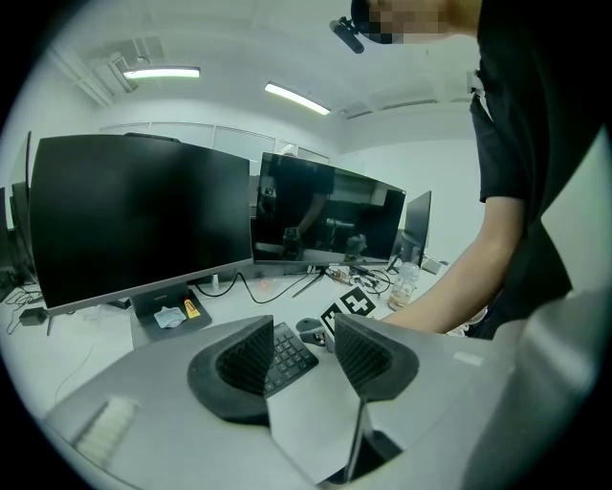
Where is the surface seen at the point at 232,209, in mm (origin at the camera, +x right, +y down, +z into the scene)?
(-204, -97, 370)

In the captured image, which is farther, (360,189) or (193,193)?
(360,189)

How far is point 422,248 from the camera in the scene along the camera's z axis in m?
0.508

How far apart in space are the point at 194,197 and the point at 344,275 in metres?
0.670

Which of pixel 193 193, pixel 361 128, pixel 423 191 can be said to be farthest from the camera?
pixel 361 128

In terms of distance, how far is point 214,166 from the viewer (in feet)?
1.006

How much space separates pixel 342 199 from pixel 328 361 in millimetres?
489

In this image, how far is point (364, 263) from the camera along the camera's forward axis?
622mm

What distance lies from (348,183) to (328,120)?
3.882m

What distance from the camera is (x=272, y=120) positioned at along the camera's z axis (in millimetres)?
2397

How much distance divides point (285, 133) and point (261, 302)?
11.104 ft

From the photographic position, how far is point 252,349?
80 mm

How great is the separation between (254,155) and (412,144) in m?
3.026

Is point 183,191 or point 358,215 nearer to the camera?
point 183,191

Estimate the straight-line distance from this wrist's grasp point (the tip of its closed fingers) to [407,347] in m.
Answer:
0.073

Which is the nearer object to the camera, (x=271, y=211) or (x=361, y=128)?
(x=271, y=211)

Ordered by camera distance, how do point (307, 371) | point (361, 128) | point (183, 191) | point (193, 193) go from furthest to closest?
point (361, 128) → point (193, 193) → point (183, 191) → point (307, 371)

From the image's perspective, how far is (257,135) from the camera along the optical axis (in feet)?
7.790

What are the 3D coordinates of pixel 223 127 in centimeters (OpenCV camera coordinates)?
(-152.7, -213.8, 200.5)

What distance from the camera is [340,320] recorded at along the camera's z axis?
10.0 cm

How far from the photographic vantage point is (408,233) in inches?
30.24

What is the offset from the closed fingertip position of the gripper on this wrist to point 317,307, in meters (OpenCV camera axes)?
(0.031, 0.161, 0.350)

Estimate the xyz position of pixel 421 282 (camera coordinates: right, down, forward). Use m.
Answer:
(0.685, 0.233, 0.713)

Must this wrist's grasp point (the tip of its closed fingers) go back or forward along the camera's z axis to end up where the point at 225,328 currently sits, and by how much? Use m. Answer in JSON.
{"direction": "back", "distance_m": 0.033}

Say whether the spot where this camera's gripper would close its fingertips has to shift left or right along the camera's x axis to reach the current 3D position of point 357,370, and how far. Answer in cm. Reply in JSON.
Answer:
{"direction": "right", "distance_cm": 2.5}

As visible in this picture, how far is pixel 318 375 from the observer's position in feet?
0.766

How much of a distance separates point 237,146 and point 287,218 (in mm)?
2790
